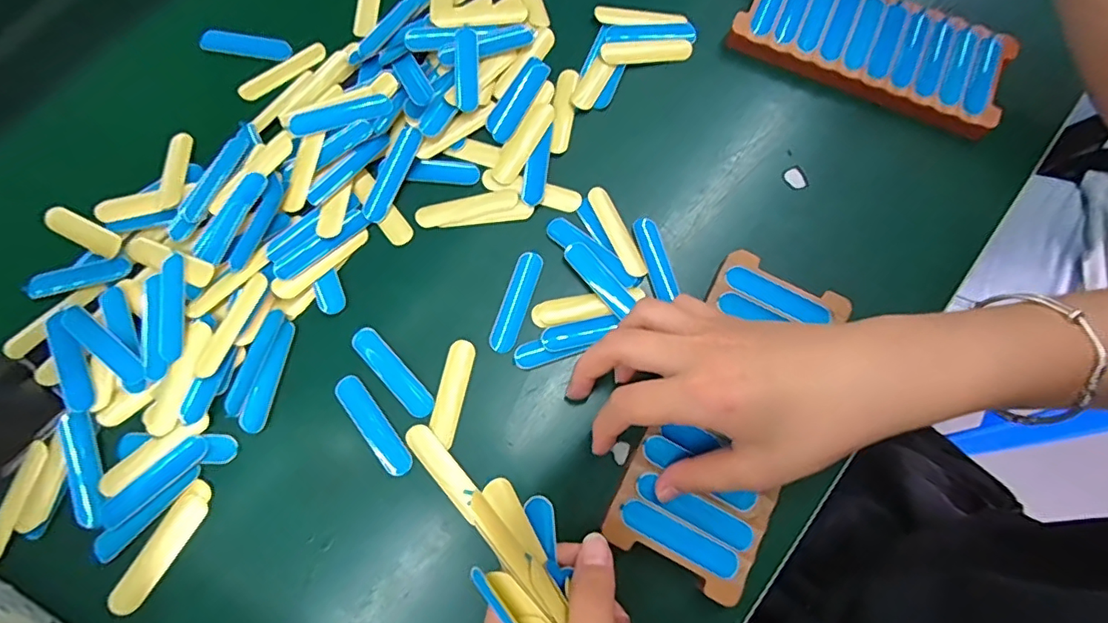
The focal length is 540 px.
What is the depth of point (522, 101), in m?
0.35
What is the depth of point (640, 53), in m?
0.36
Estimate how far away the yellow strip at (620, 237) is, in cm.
32.7
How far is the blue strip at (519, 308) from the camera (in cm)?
31.6
